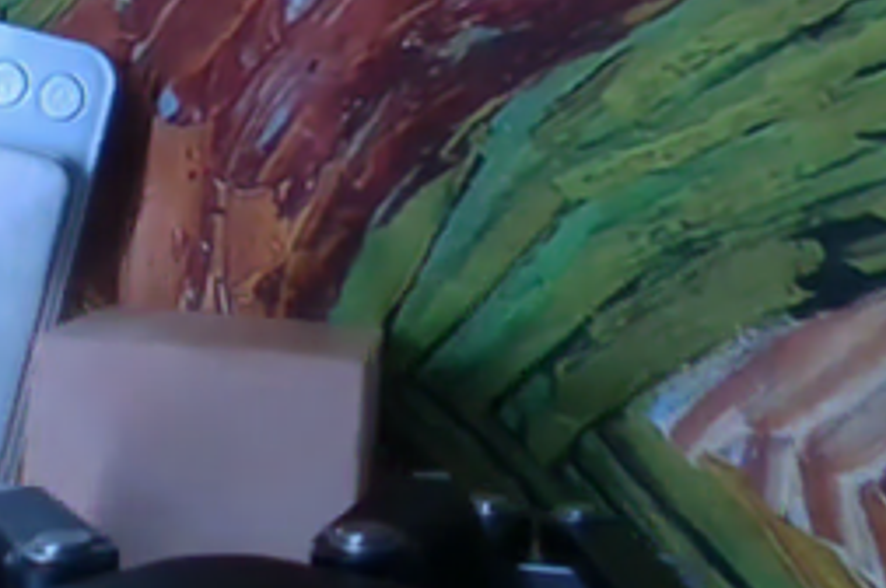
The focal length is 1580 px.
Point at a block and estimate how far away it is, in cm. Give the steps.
Location: (204, 414)
Endpoints: (26, 439), (369, 439)
Apparent size = 369 - 26 = 343 px
Actual size ~ 5.8 cm
Distance from the camera = focal length * actual size / apparent size = 1580 * 5.8 / 343 = 26.7 cm
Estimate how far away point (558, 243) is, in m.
0.314
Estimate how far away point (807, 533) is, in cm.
30.4
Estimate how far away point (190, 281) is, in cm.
32.4
